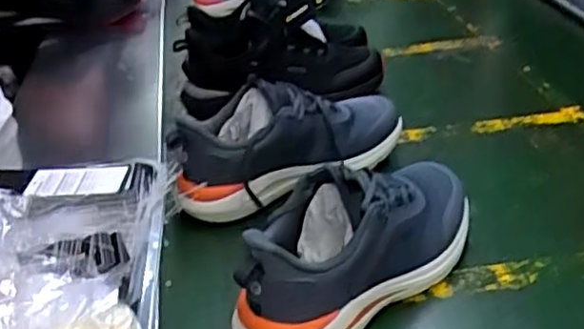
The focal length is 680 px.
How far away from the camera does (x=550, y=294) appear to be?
689mm

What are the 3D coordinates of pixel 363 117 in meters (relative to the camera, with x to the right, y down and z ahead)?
(0.090, -0.059, 0.858)

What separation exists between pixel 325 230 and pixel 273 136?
0.182 metres

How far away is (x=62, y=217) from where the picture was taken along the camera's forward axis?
70.9 cm

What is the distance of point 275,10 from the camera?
42.08 inches

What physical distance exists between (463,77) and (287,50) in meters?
0.325

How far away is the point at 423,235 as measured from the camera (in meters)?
0.682

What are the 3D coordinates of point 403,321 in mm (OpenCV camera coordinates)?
(108, 153, 667)

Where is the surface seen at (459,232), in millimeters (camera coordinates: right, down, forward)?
(178, 72, 729)

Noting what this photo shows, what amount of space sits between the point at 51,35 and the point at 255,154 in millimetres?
753

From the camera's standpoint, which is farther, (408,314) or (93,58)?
(93,58)

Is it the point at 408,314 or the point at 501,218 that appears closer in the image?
the point at 408,314

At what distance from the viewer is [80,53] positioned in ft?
4.504

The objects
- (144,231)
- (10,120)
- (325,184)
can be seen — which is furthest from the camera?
(10,120)

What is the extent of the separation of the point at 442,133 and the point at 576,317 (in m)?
0.367

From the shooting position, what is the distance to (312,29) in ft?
3.504

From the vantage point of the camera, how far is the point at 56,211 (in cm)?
71.3

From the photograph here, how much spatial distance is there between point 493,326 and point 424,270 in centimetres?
8.2

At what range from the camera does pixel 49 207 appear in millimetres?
714

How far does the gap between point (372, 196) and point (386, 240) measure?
4.8 cm

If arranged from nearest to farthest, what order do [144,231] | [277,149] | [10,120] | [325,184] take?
[325,184] < [144,231] < [277,149] < [10,120]

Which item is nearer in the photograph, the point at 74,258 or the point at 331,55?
the point at 74,258

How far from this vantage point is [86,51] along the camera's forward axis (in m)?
1.386
